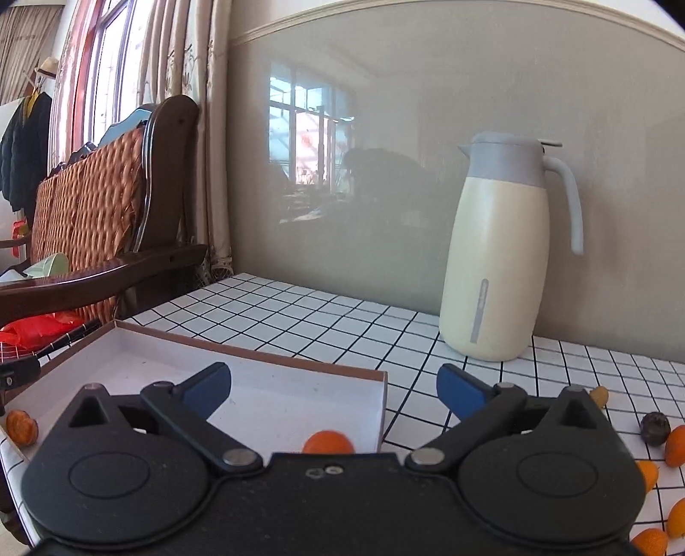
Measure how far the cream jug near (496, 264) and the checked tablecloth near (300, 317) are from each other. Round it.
0.29 m
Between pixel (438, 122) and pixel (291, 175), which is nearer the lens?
pixel (438, 122)
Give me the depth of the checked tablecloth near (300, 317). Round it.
0.49 m
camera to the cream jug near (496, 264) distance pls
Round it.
0.33 m
